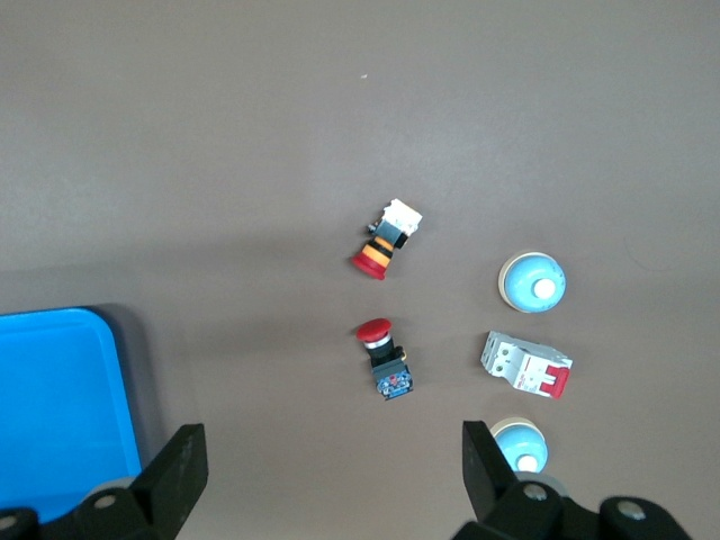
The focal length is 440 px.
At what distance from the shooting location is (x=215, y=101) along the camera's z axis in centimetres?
42.7

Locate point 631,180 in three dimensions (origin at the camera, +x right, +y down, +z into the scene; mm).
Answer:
(278, -94, 446)

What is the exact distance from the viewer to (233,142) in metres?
0.433

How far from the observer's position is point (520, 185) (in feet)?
1.462

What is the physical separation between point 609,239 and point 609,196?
0.146 feet

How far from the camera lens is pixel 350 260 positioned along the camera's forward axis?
45.4cm

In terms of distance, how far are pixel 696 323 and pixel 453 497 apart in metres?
0.333

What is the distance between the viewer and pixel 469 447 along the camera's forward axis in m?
0.137

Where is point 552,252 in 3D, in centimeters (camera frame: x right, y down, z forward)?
(20.1, -2.0, 45.7)

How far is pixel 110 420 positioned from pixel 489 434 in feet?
1.558

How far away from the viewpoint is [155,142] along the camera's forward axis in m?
0.432

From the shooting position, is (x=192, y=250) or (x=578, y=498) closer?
(x=192, y=250)

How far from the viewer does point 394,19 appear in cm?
41.8

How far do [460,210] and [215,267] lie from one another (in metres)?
0.261

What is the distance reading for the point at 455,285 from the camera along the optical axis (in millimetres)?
461

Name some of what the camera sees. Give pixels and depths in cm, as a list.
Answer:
- striped button (384, 244): 42.7 cm
- red pushbutton (385, 362): 44.3 cm

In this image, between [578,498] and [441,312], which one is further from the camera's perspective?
[578,498]

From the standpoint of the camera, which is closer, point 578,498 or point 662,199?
point 662,199
